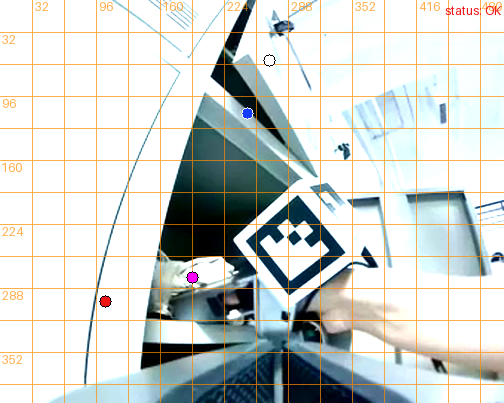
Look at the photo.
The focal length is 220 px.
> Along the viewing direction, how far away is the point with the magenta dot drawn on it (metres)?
0.196 m
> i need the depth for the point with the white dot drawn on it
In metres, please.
0.245 m
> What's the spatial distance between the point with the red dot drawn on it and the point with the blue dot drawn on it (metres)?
0.220 m
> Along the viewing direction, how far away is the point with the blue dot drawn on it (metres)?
0.246 m
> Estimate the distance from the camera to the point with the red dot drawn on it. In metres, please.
0.090 m
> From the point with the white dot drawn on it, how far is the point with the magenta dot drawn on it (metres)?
0.251 m
